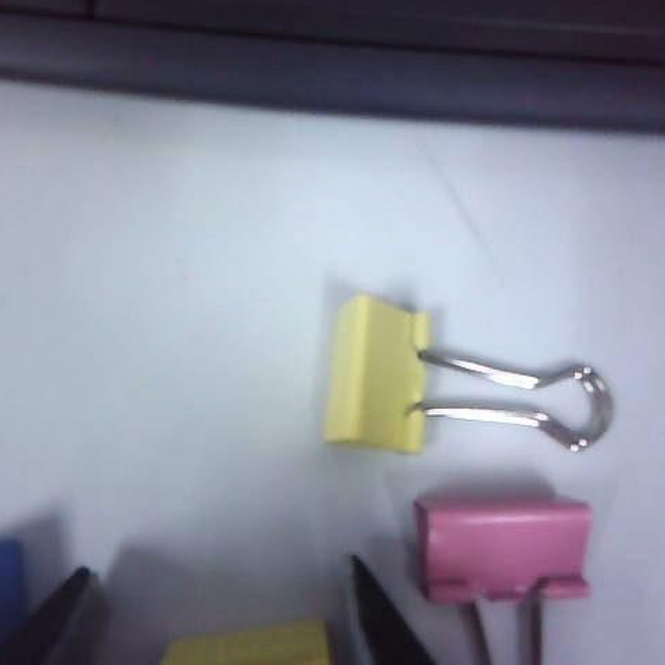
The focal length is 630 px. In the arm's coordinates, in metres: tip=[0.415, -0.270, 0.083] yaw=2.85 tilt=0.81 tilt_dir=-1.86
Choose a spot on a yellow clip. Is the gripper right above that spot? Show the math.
Yellow clip: at (377, 384)
Going straight down, the gripper lands at: (224, 583)
Error right in the image ≈ 0.023 m
Error up in the image ≈ 0.030 m
Image right, in the arm's axes = (cos(yaw), sin(yaw)) = (cos(2.85), sin(2.85)) = (-0.958, 0.287)
Image up, in the arm's axes = (-sin(yaw), cos(yaw)) = (-0.287, -0.958)
Move = error right * image right + error up * image up = 0.023 * (-0.958, 0.287) + 0.030 * (-0.287, -0.958) = (-0.031, -0.022) m
Target = tip + move = (0.415, -0.270) + (-0.031, -0.022) = (0.384, -0.292) m
Distance to move = sqrt((-0.031)^2 + (-0.022)^2) = 0.038 m
Lined up (within 0.02 m)? 0.038 >= 0.02, so no
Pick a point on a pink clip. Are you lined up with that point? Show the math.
Pink clip: at (500, 547)
Going straight down, the gripper lands at: (224, 583)
Error right in the image ≈ 0.041 m
Error up in the image ≈ 0.006 m
Image right, in the arm's axes = (cos(yaw), sin(yaw)) = (cos(2.85), sin(2.85)) = (-0.958, 0.287)
Image up, in the arm's axes = (-sin(yaw), cos(yaw)) = (-0.287, -0.958)
Move = error right * image right + error up * image up = 0.041 * (-0.958, 0.287) + 0.006 * (-0.287, -0.958) = (-0.041, 0.006) m
Target = tip + move = (0.415, -0.270) + (-0.041, 0.006) = (0.374, -0.264) m
Distance to move = sqrt((-0.041)^2 + 0.006^2) = 0.041 m
Lined up (within 0.02 m)? 0.041 >= 0.02, so no
